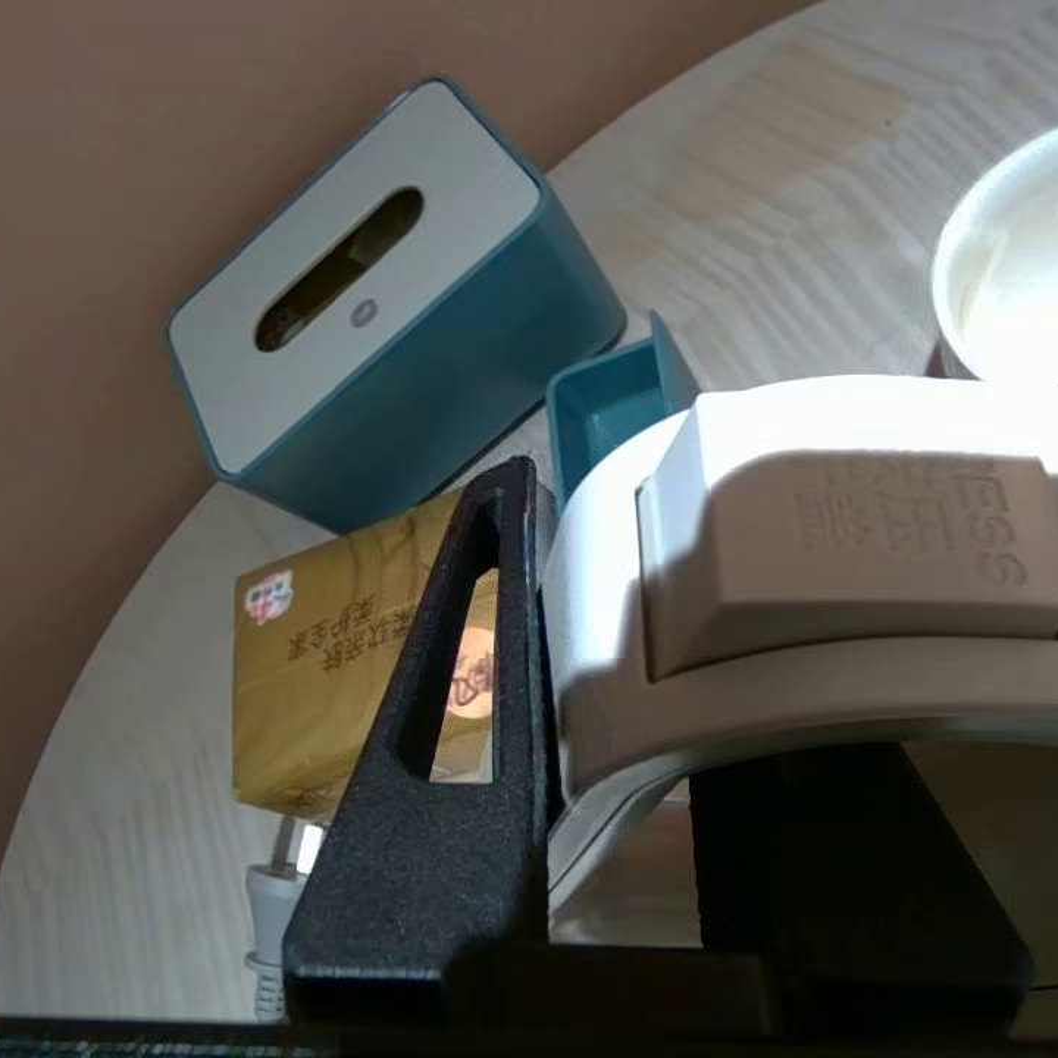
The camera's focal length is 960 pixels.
> Planning a pinch grasp: is the teal tissue box at pixel (382, 328) narrower than the 15 inches finger gap?
[A] Yes [B] No
A
> Find the depth of the teal tissue box at pixel (382, 328).
[A] 7.1 inches [B] 28.8 inches [C] 14.3 inches [D] 57.9 inches
C
